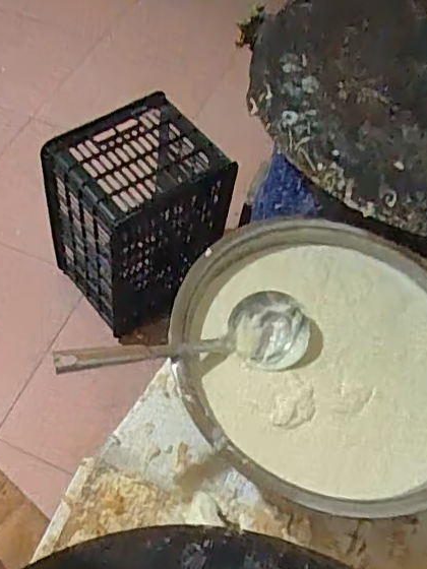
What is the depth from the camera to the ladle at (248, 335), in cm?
76.3
